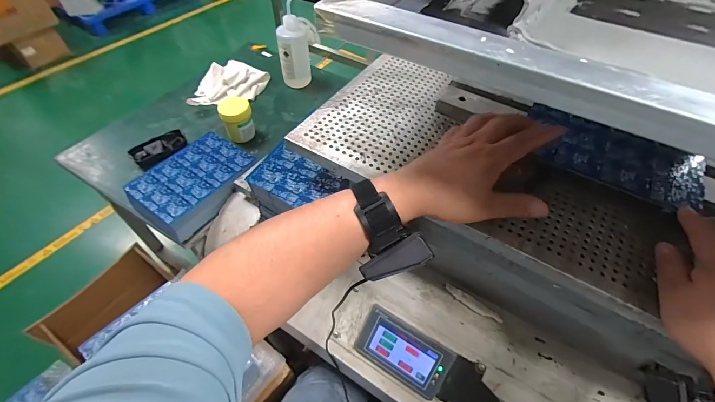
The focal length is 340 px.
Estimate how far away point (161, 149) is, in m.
0.700
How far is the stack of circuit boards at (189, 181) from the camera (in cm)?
64.3
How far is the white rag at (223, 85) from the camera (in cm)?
87.4
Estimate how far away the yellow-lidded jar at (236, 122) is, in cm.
73.3
